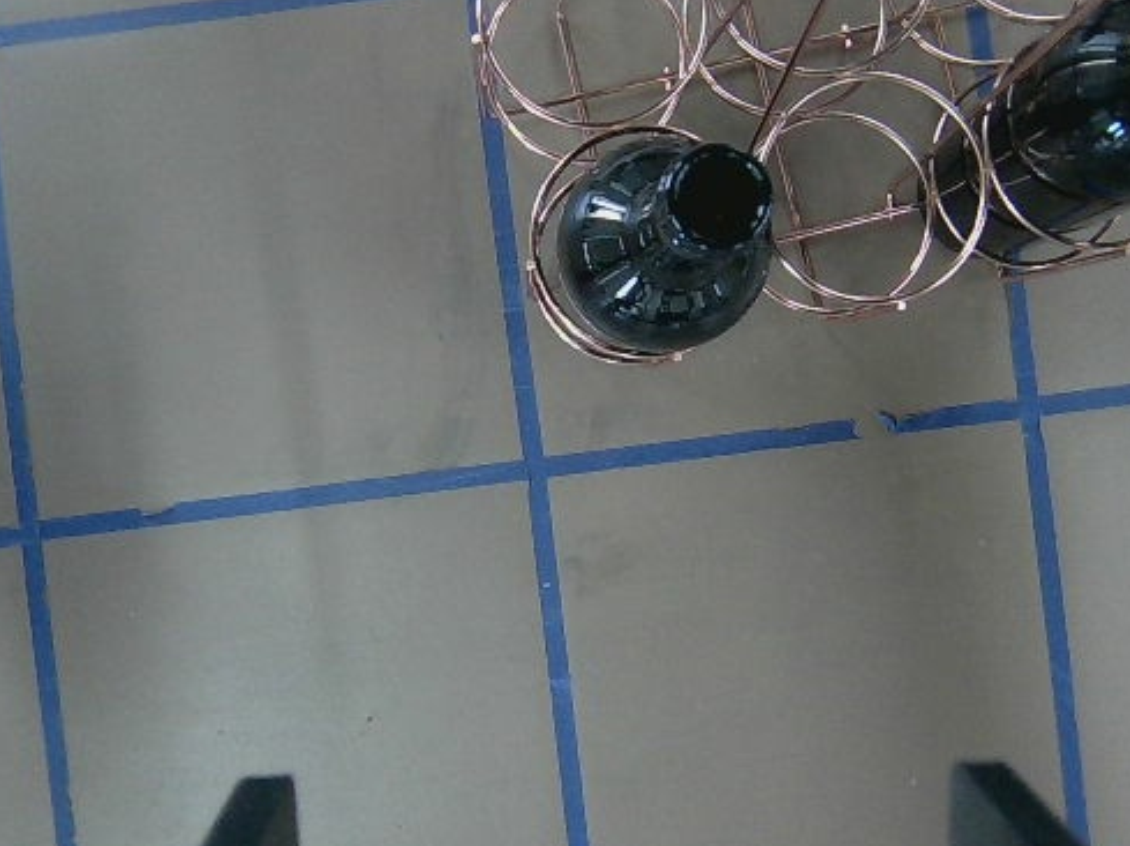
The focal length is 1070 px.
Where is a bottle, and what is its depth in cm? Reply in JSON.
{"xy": [662, 232], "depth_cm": 27.2}
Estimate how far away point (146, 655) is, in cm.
51.5
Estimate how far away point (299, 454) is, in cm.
51.5
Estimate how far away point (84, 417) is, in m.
0.515
